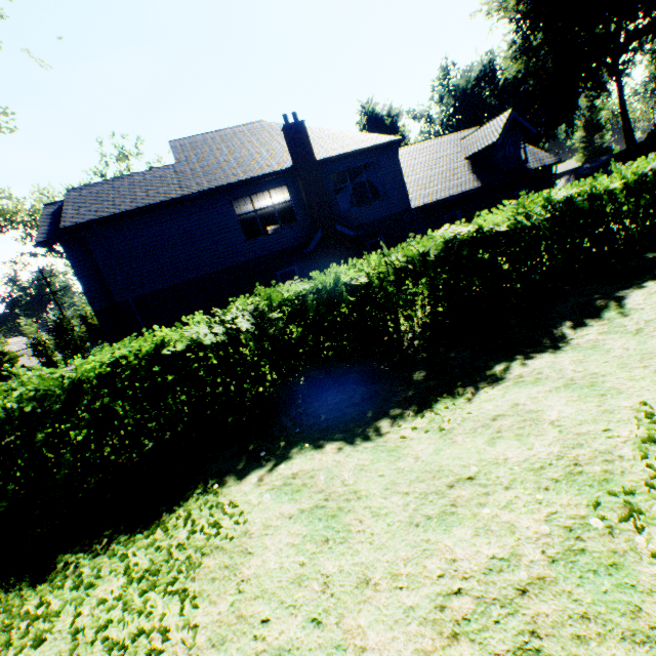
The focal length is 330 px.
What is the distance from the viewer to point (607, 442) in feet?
11.6

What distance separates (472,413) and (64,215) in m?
17.2

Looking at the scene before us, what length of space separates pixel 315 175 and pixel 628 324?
44.0 ft

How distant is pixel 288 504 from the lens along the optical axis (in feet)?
13.3

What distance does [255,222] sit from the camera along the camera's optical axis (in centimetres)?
2603

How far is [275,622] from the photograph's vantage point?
2.74 meters

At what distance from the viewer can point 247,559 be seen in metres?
3.46

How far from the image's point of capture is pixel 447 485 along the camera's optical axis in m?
3.80

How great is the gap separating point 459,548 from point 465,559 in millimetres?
106

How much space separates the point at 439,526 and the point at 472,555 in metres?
0.40

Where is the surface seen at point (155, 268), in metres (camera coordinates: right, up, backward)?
(-7.71, 2.68, -14.65)

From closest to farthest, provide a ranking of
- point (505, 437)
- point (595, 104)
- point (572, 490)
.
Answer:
1. point (572, 490)
2. point (505, 437)
3. point (595, 104)

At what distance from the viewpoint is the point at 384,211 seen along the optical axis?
17359mm

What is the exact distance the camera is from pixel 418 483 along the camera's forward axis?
3.95 meters

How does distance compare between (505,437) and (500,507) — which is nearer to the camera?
(500,507)

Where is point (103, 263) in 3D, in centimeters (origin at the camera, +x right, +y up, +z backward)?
(-965, 275, -1407)

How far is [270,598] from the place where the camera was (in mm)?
2961

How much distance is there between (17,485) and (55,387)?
1977 mm

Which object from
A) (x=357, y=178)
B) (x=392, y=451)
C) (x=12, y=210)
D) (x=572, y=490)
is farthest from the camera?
(x=12, y=210)

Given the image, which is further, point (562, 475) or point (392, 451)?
point (392, 451)

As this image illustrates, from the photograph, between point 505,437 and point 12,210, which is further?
point 12,210

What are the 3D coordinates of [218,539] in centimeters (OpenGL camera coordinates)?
(-129, -249, -386)

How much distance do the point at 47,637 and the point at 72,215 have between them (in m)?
15.4
